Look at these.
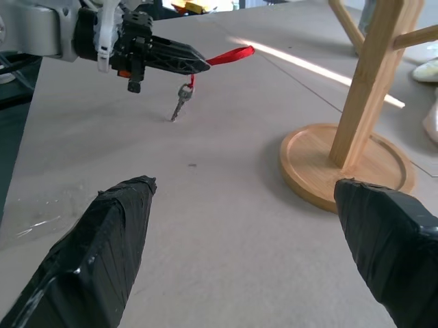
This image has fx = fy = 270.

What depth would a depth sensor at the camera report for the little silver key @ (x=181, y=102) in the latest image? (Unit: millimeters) 336 mm
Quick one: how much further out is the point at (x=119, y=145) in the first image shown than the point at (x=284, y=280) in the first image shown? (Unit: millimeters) 118 mm
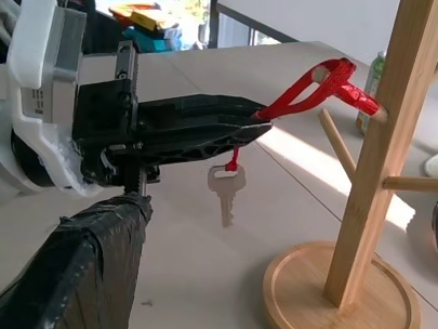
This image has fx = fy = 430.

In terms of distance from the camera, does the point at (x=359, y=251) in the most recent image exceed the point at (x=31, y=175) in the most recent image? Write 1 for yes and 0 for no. 1
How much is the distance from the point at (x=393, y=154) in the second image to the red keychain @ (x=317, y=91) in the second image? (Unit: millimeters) 80 mm
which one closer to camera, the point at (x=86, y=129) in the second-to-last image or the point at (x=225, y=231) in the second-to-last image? The point at (x=225, y=231) in the second-to-last image
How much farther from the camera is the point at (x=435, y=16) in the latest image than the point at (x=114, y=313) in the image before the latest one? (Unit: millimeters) 164 mm
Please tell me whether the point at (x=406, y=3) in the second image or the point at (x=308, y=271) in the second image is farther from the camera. The point at (x=308, y=271) in the second image
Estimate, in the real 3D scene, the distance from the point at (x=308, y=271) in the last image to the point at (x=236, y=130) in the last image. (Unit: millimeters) 170 mm
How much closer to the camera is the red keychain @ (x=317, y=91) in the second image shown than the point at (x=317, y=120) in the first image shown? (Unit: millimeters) 123 mm
